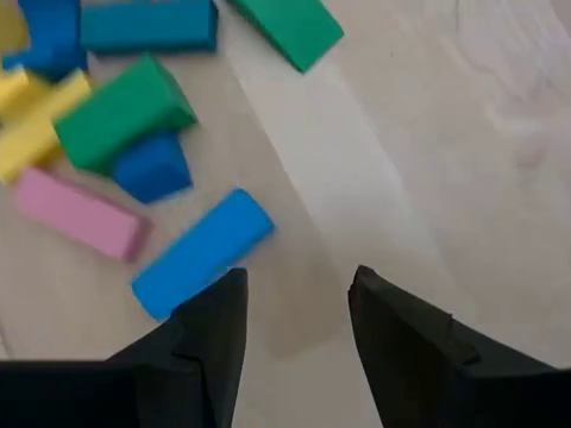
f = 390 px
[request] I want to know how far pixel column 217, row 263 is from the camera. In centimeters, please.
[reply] 18.2 centimeters
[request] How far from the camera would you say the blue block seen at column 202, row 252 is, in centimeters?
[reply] 18.2 centimeters
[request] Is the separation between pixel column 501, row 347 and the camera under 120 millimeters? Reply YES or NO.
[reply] YES
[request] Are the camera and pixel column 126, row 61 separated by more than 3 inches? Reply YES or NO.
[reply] YES
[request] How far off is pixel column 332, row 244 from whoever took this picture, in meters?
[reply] 0.188 meters
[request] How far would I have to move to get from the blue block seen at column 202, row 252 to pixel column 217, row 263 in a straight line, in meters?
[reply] 0.008 meters
